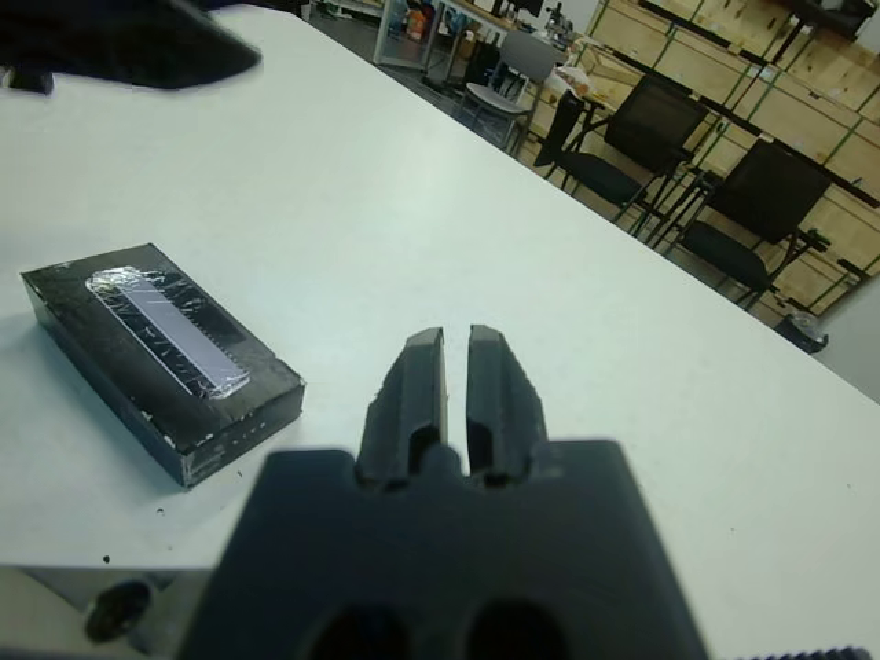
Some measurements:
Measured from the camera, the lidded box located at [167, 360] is 167 millimeters away.
